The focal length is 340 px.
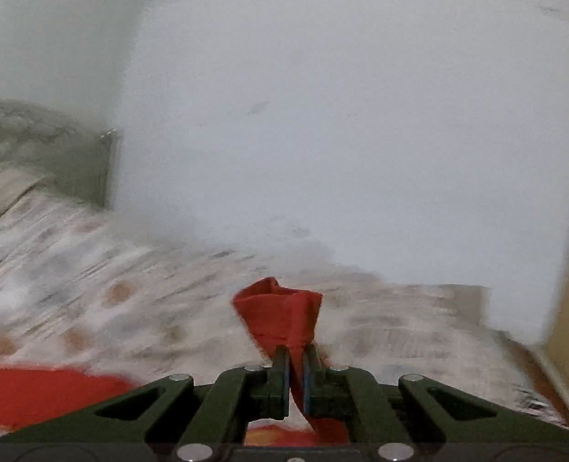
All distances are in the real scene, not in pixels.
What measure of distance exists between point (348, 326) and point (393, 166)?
0.836m

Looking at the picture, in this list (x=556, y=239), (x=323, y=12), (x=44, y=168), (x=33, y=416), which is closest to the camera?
(x=33, y=416)

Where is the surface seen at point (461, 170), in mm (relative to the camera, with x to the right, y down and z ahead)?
(649, -240, 1137)

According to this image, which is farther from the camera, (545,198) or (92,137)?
(92,137)

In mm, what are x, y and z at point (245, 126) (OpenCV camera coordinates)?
(-170, -462, 1464)

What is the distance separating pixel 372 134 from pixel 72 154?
150.6 centimetres

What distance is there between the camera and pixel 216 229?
1563 mm

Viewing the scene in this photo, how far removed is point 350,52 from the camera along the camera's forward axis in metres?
1.259

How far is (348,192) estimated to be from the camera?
1316 millimetres

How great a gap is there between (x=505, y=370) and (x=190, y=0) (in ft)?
6.823

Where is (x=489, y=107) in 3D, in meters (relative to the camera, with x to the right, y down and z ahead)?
(0.758, -0.492, 1.069)

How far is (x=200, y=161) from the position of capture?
1.571 metres

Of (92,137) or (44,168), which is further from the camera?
(92,137)

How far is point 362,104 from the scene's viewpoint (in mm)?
1264

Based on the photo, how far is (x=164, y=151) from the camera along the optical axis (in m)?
1.652

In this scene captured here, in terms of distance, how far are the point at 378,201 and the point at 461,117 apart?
1.536 ft

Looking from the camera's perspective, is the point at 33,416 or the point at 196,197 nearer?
the point at 33,416

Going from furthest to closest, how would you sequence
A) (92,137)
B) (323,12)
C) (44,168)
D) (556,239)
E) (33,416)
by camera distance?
(92,137) > (44,168) > (323,12) > (556,239) > (33,416)

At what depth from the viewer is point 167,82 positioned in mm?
1619

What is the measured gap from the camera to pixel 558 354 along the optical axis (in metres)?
0.832

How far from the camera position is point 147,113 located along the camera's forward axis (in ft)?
5.526

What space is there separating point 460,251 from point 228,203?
99.2cm

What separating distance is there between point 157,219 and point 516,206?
1.637 meters
